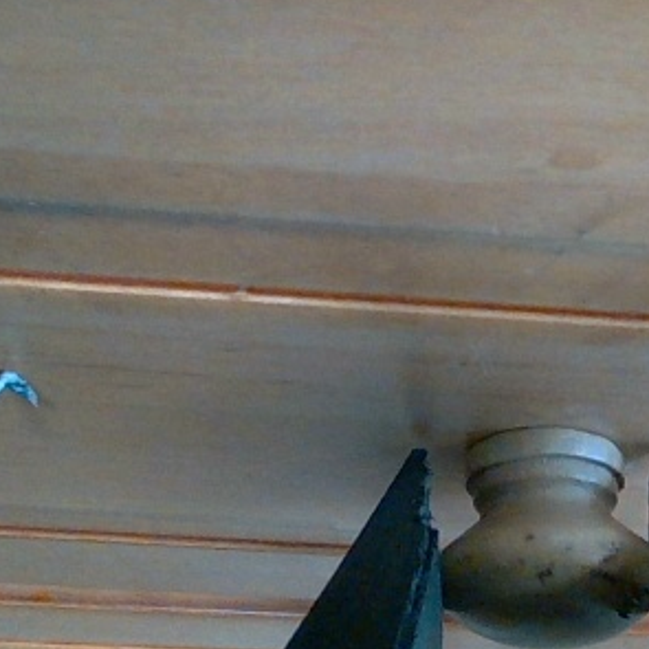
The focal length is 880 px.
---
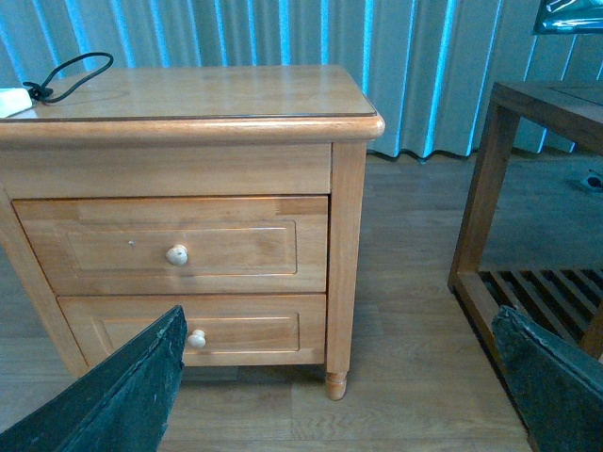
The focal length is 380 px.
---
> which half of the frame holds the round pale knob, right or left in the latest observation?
left
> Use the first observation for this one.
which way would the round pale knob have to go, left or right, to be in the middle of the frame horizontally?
left
